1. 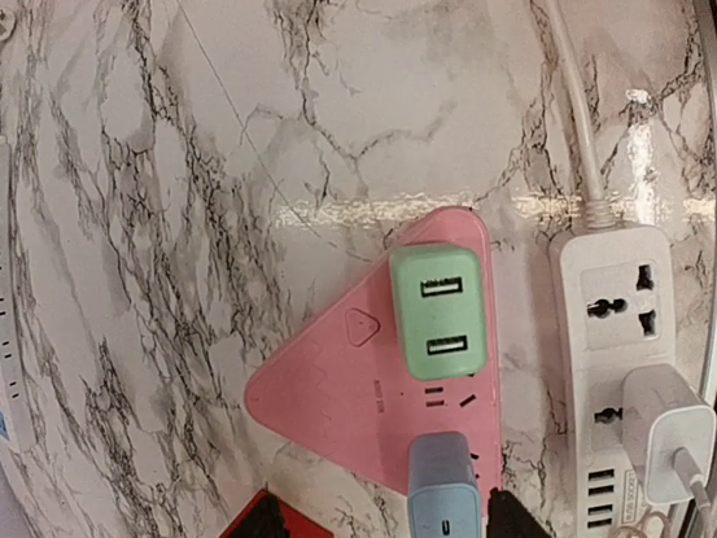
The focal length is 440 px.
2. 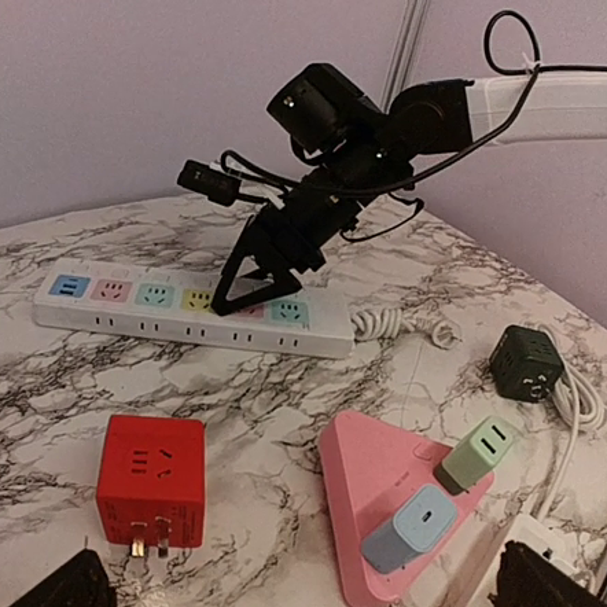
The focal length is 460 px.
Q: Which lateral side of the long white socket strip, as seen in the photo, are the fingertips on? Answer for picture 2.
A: Right.
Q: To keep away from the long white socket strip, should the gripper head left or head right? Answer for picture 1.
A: Left.
